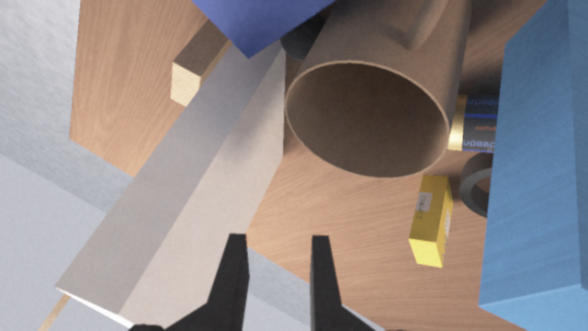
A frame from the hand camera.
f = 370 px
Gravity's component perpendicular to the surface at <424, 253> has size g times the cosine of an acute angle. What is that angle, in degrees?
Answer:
0 deg
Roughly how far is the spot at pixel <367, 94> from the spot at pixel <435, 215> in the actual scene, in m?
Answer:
0.160 meters
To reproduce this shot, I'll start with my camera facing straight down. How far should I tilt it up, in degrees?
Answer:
59 deg
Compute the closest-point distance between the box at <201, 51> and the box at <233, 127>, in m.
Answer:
0.008 meters
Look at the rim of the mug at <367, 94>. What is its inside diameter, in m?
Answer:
0.095 meters
